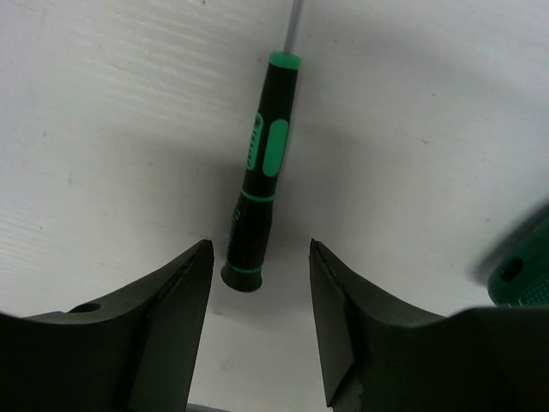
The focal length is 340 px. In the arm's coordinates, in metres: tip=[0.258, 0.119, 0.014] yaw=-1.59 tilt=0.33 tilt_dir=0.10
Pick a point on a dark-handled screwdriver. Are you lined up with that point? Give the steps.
Dark-handled screwdriver: at (252, 216)
Where the gripper would land: (260, 248)
Offset right in the picture ~ -0.001 m
Offset up in the picture ~ 0.022 m
Picture right, in the arm's axes = (cos(yaw), sin(yaw)) = (cos(-1.59), sin(-1.59)) = (-0.019, -1.000)
Picture up, in the arm's axes = (-sin(yaw), cos(yaw)) = (1.000, -0.019)
Move = offset right * picture right + offset up * picture up = -0.001 * (-0.019, -1.000) + 0.022 * (1.000, -0.019) = (0.022, 0.001) m
New position = tip + move = (0.258, 0.119) + (0.022, 0.001) = (0.280, 0.120) m
Distance to move = sqrt(0.022**2 + 0.001**2) = 0.022 m
Lined up (within 0.02 m)? 0.022 >= 0.02, so no
